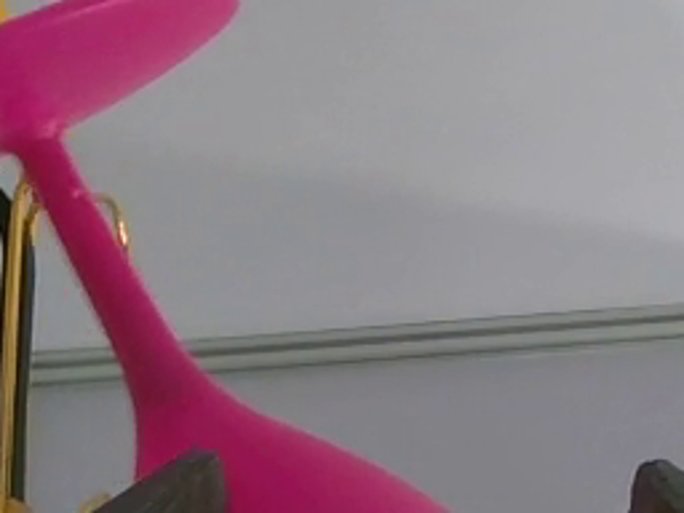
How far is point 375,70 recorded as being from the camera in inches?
27.50

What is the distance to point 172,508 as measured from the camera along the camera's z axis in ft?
0.405

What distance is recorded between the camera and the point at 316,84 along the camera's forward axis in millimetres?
708

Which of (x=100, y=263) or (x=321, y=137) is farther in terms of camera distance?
(x=321, y=137)

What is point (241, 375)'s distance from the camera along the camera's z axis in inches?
41.43

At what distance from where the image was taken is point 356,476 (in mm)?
161

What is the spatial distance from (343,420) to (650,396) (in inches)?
11.93

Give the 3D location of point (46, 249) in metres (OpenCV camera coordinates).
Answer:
(-0.245, -0.004, 0.898)

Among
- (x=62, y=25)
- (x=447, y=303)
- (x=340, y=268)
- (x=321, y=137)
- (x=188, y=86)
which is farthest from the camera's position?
(x=447, y=303)

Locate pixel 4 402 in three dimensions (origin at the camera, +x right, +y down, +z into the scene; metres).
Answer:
(-0.120, 0.052, 0.378)

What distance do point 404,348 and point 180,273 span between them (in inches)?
9.52

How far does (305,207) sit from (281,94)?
14.1cm

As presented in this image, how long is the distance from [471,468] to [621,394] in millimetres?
166

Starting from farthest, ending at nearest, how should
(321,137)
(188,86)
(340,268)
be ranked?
1. (340,268)
2. (321,137)
3. (188,86)

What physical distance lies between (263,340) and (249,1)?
0.465 meters

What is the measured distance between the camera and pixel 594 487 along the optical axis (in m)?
0.957

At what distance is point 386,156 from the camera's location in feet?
2.565

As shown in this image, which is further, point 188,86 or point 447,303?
point 447,303

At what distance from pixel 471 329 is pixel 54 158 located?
88.4 centimetres

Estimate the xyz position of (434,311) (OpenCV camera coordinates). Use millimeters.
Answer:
(91, 54, 1011)

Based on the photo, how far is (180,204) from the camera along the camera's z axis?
829 mm

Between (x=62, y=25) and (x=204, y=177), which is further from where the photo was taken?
(x=204, y=177)

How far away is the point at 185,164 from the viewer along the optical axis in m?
0.785
